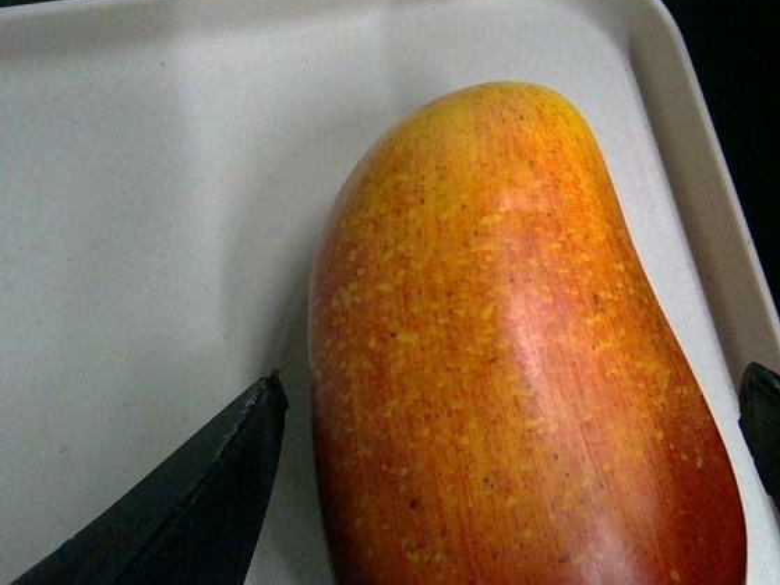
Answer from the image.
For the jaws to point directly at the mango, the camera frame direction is up.
